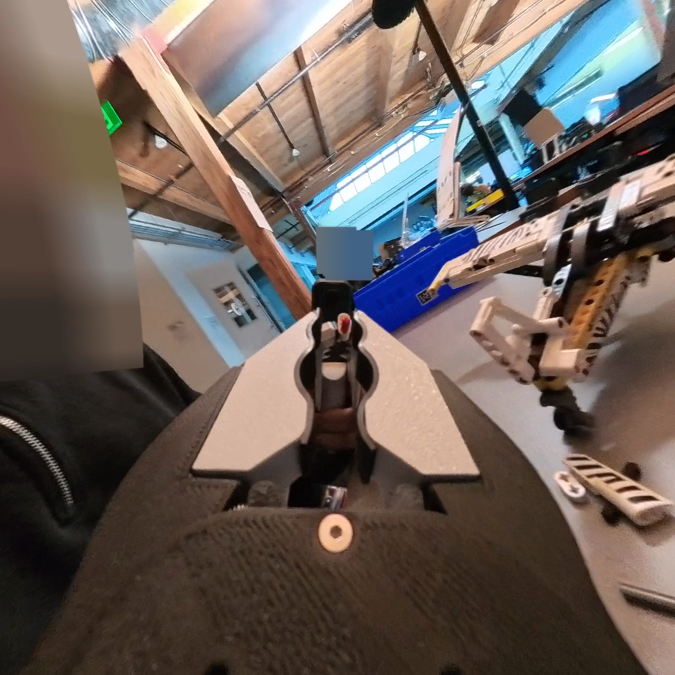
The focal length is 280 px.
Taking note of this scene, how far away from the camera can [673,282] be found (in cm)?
23.0

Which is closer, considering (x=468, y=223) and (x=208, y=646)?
(x=208, y=646)

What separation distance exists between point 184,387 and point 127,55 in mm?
2575

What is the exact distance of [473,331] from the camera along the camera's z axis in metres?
0.144

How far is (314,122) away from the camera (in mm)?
4706

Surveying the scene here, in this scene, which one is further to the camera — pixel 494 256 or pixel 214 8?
pixel 214 8

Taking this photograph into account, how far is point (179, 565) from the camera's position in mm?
46

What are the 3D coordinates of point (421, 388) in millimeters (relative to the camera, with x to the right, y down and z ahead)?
(26, 16, 86)

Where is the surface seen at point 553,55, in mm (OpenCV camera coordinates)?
(3668, -4784, 4808)

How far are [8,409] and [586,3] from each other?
7778mm

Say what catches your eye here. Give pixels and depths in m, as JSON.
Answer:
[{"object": "striped panel", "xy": [617, 489], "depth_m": 0.118}, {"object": "model", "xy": [570, 328], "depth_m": 0.153}]

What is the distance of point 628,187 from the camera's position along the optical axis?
0.608ft

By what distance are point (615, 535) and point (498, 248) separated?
0.224m

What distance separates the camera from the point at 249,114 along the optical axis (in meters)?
3.327

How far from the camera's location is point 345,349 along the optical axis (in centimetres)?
22.1

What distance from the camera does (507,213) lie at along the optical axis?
44.93 inches

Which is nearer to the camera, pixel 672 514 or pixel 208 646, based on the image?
pixel 208 646

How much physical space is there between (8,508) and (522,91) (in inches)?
128.16
